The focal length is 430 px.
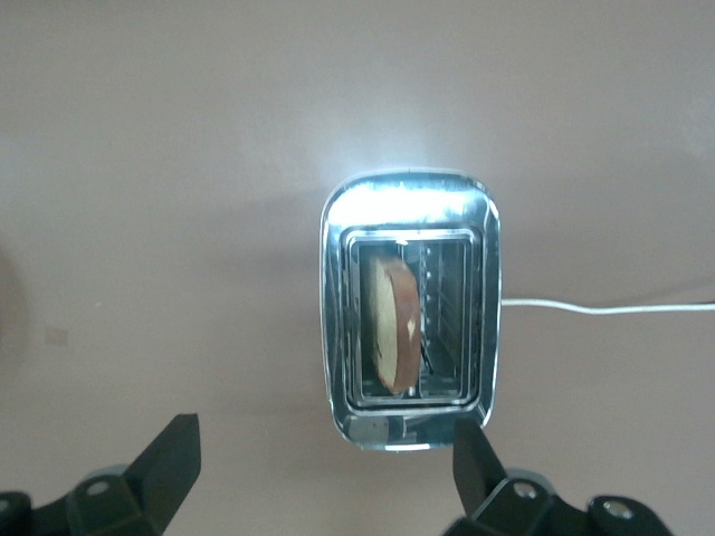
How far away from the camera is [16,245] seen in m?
0.54

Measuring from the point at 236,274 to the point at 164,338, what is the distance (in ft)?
0.43

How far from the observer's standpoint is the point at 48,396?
577 millimetres

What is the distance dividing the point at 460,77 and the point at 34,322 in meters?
0.62

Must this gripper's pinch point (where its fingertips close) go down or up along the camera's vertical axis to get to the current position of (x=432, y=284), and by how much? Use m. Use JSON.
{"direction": "up", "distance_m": 0.045}

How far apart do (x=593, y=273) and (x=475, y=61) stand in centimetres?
30.1

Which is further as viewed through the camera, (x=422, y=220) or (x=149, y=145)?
(x=149, y=145)

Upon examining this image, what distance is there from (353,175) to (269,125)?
11.6 centimetres

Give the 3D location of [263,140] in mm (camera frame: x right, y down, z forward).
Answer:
(-117, -156, 519)

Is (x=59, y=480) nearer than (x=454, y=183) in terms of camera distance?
No

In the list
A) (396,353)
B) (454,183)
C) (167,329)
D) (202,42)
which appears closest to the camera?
(396,353)

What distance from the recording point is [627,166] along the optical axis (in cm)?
52.6

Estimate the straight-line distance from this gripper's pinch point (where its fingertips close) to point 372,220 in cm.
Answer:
21.7

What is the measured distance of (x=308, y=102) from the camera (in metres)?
0.51

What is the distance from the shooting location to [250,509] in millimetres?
609

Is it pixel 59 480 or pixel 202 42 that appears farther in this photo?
pixel 59 480

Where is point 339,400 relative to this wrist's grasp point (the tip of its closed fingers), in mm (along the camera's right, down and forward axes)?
(-8, 56, 220)

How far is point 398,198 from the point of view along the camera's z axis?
35.3 cm

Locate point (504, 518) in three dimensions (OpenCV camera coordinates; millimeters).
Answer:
(32, 55, 95)

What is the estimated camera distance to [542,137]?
0.52m

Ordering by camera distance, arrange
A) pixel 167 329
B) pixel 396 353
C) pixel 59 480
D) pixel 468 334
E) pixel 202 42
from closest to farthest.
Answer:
pixel 396 353, pixel 468 334, pixel 202 42, pixel 167 329, pixel 59 480

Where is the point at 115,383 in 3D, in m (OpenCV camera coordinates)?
(-0.327, 0.152, 0.573)

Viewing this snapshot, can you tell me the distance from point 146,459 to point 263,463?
0.53 m

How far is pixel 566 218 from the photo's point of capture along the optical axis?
0.54 metres

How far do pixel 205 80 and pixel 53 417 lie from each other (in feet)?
1.61

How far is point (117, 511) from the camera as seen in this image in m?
0.10

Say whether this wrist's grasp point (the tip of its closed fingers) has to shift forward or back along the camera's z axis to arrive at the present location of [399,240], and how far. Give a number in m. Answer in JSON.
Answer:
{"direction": "forward", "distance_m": 0.195}
